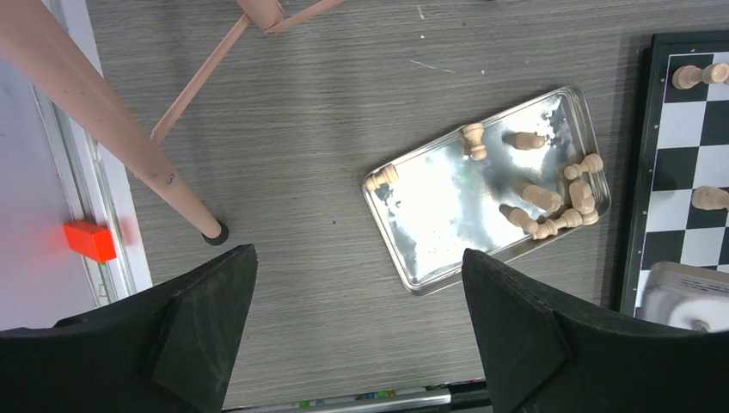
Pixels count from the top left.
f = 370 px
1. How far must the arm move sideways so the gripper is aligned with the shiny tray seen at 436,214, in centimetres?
6.6 cm to the right.
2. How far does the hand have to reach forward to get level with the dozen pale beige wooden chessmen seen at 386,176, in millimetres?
127 mm.
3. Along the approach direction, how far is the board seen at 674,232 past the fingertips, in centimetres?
10.5 cm.
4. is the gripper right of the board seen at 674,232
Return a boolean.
False
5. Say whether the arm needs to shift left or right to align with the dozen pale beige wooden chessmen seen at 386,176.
Right.
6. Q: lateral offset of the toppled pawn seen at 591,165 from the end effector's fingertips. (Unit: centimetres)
19.1 cm to the right.
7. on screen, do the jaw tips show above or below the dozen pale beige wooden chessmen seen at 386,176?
Below.
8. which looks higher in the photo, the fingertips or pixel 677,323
The fingertips.
